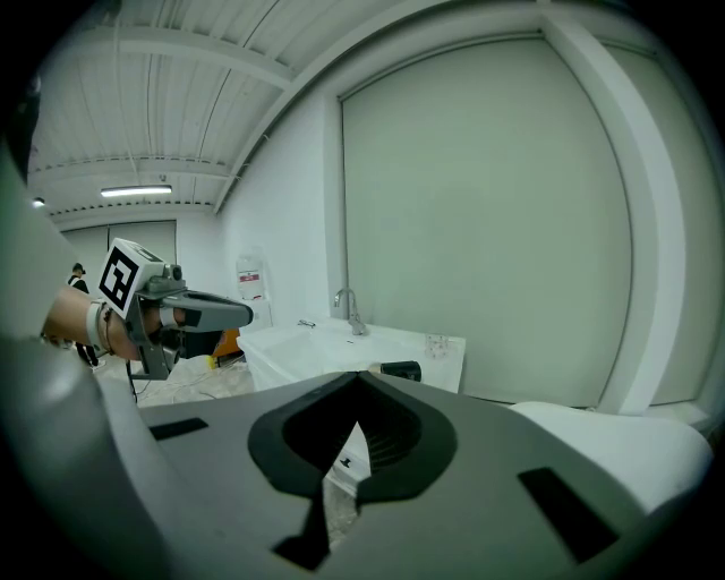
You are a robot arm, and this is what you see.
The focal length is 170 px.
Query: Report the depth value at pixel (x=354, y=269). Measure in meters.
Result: 1.116 meters
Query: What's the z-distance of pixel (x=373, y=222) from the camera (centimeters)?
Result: 98.4 centimeters
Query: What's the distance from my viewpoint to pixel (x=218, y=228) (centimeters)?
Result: 344.9 centimeters
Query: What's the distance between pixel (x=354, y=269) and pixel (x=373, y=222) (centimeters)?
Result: 32.1 centimeters
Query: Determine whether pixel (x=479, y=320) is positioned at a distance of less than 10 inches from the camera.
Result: Nope
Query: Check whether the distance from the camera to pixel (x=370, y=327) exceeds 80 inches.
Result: Nope
